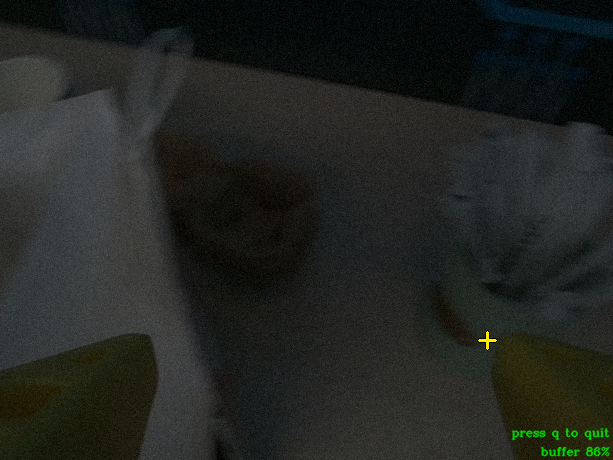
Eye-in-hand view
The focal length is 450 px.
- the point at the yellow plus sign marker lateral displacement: Right: 12.6 cm
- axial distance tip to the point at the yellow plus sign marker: 18.5 cm
